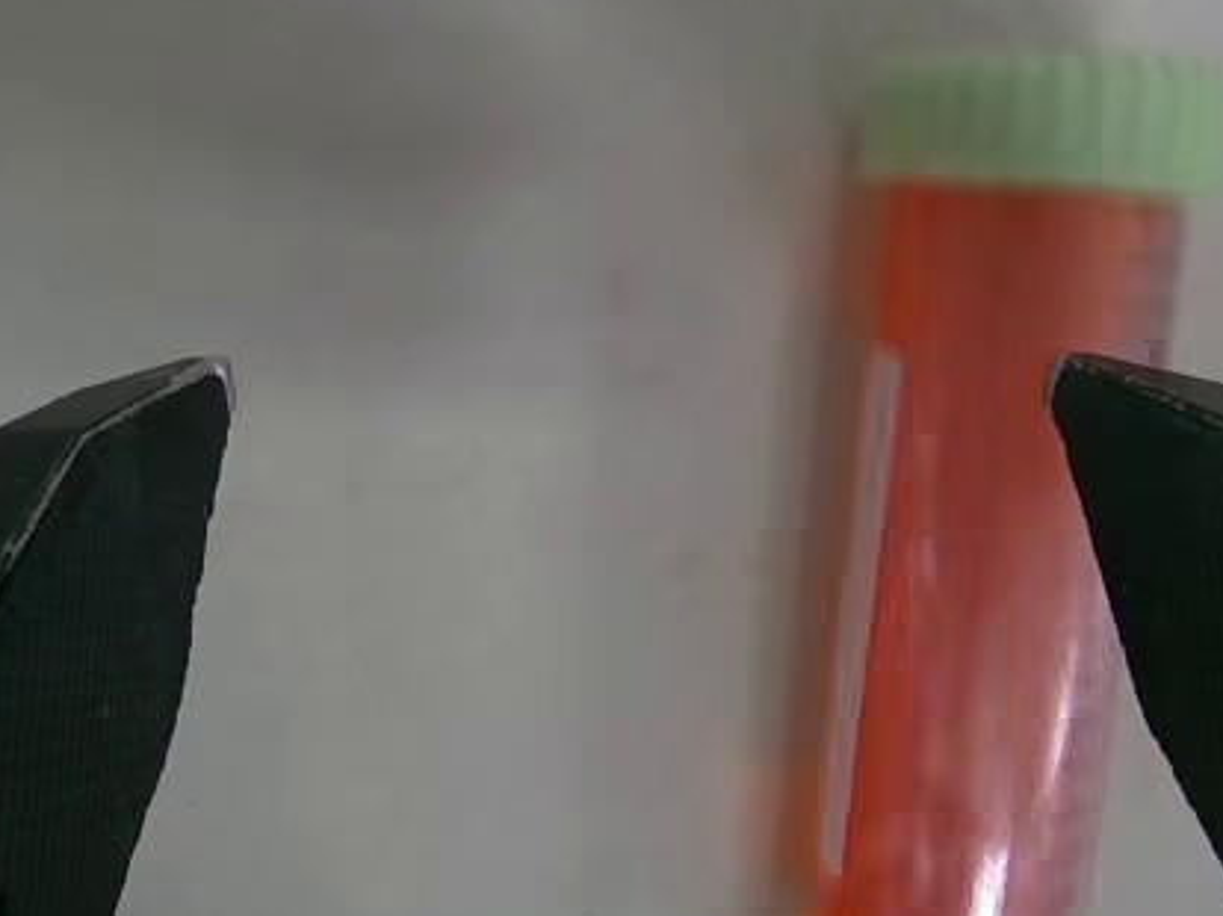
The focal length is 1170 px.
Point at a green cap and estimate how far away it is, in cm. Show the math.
Pixel: (997, 116)
Edge pixels: (1048, 184), (1056, 54)
Size in pixels = √((1056 - 1048)² + (184 - 54)²) = 130 px
True size ≈ 1.4 cm
Distance from the camera = focal length × true size / size in pixels = 1170 × 1.4 / 130 = 12.6 cm
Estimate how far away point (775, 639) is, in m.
0.143
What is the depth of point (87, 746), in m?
0.071
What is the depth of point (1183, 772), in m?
0.080
